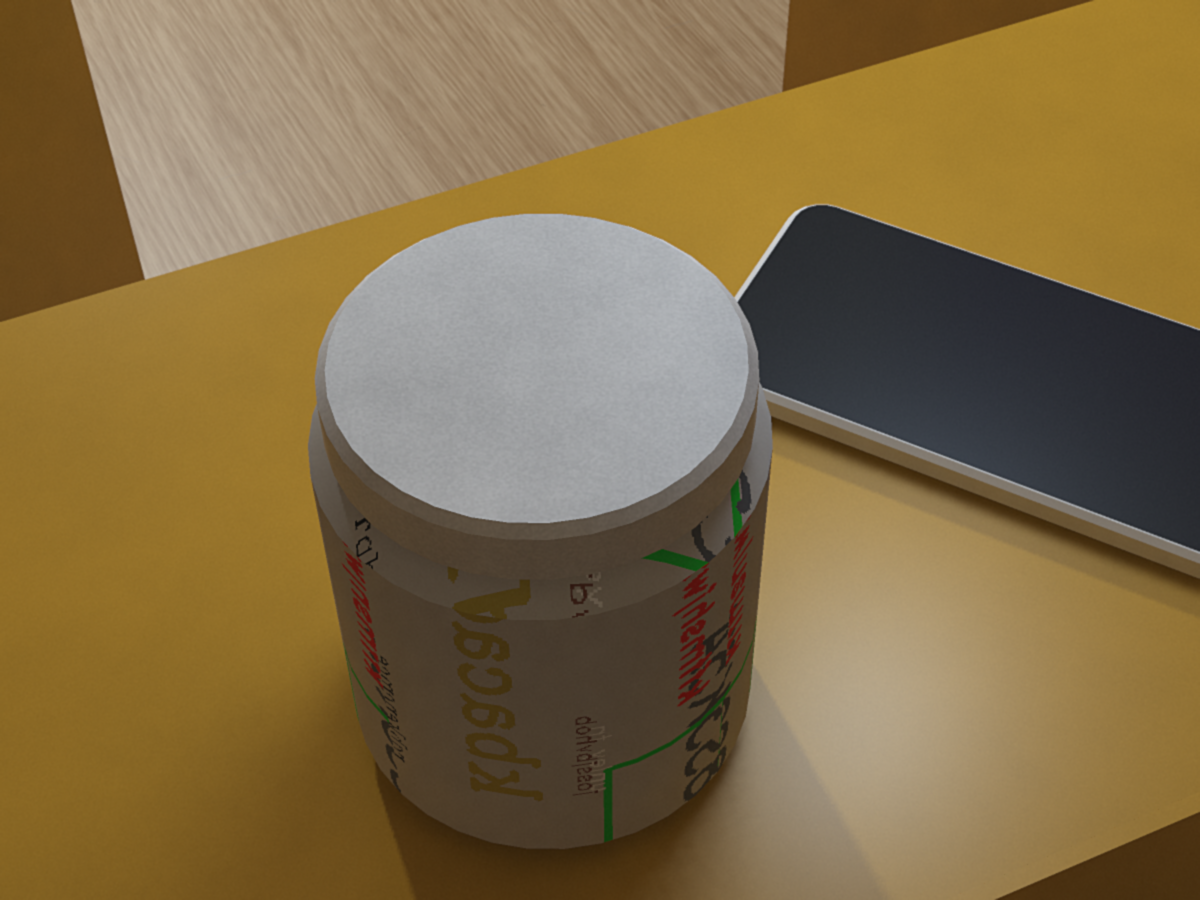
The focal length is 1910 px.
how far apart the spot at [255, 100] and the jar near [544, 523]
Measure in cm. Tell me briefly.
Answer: Roughly 83 cm in a straight line.
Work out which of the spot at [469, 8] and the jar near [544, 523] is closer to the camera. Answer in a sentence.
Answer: It's the jar near [544, 523].
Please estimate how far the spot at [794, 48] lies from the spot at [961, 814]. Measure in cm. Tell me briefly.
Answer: About 55 cm, straight-line.
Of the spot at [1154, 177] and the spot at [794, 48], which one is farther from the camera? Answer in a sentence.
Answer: The spot at [794, 48], it's more distant.
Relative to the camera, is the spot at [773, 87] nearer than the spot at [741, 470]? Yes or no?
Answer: No
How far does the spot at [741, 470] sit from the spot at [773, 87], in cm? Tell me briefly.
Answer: Best guess: 79 cm.
